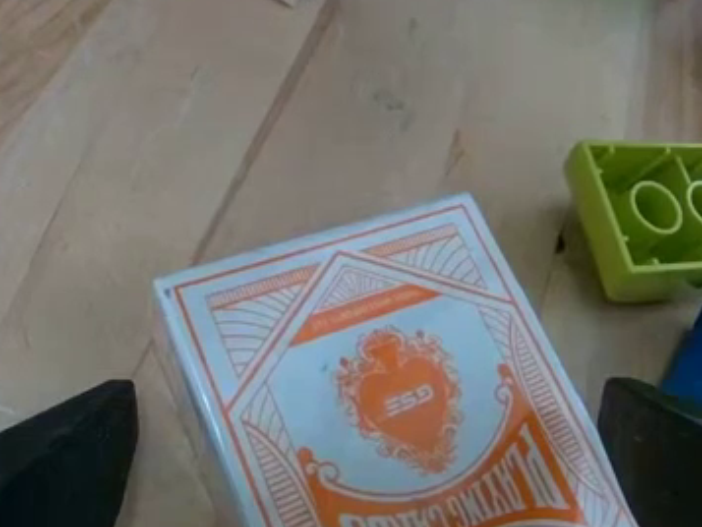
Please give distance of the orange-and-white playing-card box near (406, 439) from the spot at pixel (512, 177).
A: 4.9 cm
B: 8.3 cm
B: 8.3 cm
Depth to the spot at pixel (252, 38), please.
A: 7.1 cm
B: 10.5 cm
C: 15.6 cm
C: 15.6 cm
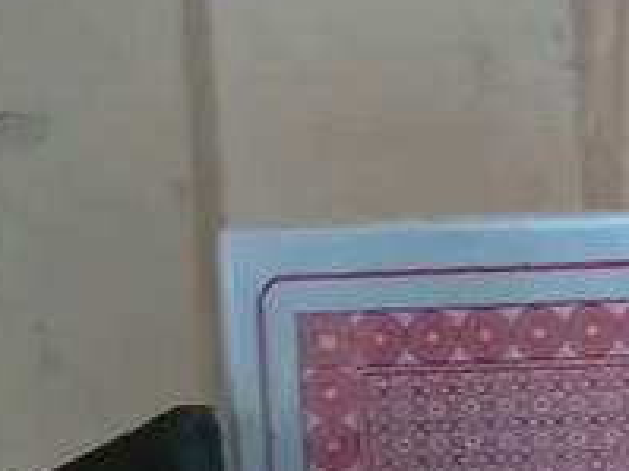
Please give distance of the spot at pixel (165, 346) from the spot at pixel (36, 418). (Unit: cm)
1.9 cm
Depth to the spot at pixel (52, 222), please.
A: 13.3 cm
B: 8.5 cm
A: 13.3 cm
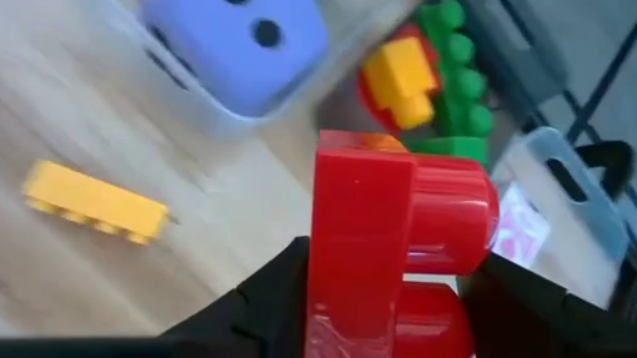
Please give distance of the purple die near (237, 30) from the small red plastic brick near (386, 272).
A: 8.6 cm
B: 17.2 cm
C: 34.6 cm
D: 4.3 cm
B: 17.2 cm
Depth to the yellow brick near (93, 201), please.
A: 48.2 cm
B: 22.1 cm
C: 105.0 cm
B: 22.1 cm
